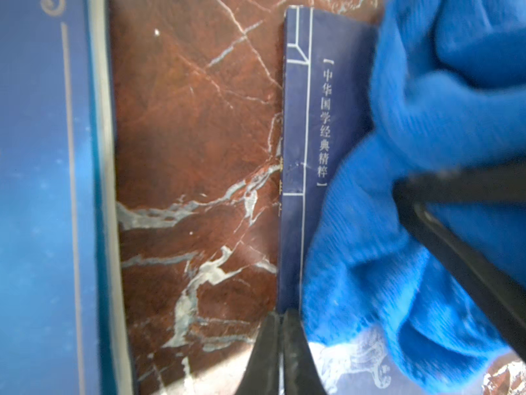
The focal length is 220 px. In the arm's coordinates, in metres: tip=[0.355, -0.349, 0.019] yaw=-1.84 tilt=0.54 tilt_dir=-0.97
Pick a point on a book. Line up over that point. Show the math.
Book: at (295, 137)
Going straight down, the gripper lands at: (275, 311)
Gap right in the image: about 0.009 m
Gap up in the image: about 0.074 m
Image right, in the arm's axes = (cos(yaw), sin(yaw)) = (cos(-1.84), sin(-1.84)) = (-0.266, -0.964)
Image up, in the arm's axes = (-sin(yaw), cos(yaw)) = (0.964, -0.266)
Move = gap right * image right + gap up * image up = 0.009 * (-0.266, -0.964) + 0.074 * (0.964, -0.266) = (0.069, -0.028) m
Target = tip + move = (0.355, -0.349) + (0.069, -0.028) = (0.424, -0.377) m
Distance to move = sqrt(0.069^2 + (-0.028)^2) = 0.074 m
Lined up already (within 0.02 m)? 0.074 >= 0.02, so no
